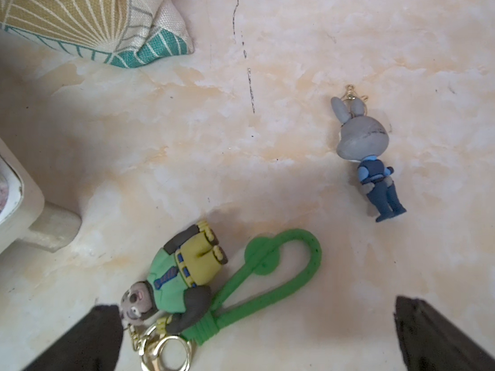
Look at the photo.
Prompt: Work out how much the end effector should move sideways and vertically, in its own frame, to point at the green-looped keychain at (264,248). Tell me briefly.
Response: Shift 0.4 cm to the right and 4.7 cm down.

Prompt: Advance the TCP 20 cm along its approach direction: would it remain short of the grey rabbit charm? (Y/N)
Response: N

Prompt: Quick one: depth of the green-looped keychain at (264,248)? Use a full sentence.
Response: The green-looped keychain at (264,248) has a depth from the camera of 19.2 cm.

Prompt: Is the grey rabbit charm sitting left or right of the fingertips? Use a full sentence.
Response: To bring the tool in line with the grey rabbit charm, nudge it right.

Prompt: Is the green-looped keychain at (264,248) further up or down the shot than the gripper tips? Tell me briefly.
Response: The green-looped keychain at (264,248) is further up in the shot.

